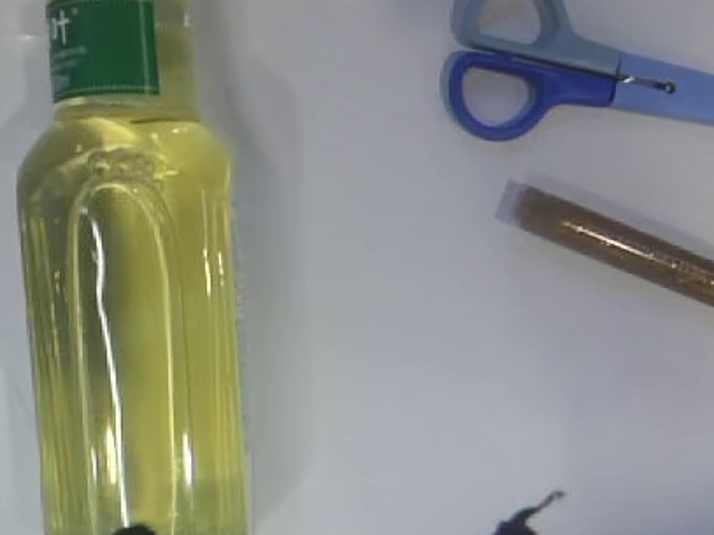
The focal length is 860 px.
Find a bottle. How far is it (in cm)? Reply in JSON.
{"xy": [125, 183], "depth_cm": 23.3}
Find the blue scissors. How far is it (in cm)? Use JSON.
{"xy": [565, 69], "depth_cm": 28.8}
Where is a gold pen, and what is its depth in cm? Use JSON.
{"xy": [549, 218], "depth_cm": 29.1}
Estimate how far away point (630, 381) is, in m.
0.310
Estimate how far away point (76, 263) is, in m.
0.237
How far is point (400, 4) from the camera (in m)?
0.289
